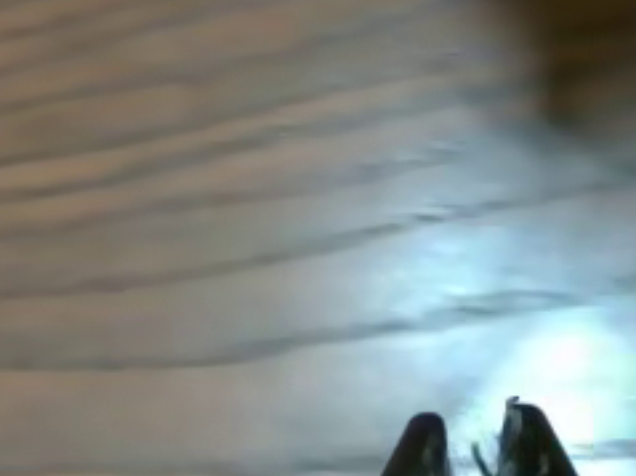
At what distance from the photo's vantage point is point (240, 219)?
0.14 m

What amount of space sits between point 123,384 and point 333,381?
4.1 centimetres

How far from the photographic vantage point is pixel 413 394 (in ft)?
0.49

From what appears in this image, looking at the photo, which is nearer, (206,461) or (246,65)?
(246,65)

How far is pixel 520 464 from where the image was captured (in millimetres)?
86

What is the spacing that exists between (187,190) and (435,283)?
4.3cm

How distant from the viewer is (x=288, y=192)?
5.50 inches

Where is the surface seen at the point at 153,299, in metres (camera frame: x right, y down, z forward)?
(-0.028, 0.010, 0.157)

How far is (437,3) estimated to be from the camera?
0.12 m

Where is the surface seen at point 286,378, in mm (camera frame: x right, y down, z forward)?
(-5, 25, 156)

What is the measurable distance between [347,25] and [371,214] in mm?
30

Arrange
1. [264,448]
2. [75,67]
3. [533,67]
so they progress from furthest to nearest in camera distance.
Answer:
[264,448] → [75,67] → [533,67]

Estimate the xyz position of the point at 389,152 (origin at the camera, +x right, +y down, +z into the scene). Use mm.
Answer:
(11, -13, 131)

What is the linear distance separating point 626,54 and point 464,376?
60 mm

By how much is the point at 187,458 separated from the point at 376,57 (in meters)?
0.09

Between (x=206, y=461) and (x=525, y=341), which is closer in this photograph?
(x=525, y=341)

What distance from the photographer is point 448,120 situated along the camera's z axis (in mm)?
126

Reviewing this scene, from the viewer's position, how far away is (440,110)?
0.412 ft

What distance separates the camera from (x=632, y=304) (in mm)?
129

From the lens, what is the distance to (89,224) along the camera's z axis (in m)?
0.15

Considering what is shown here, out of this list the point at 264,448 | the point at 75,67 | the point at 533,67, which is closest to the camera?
the point at 533,67
